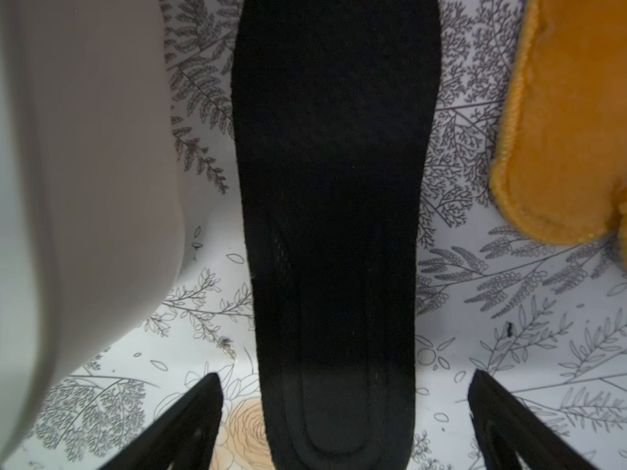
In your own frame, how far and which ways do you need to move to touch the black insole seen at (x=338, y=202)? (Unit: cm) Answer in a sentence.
Move 0.2 centimetres left, 5.2 centimetres up and 3.7 centimetres forward.

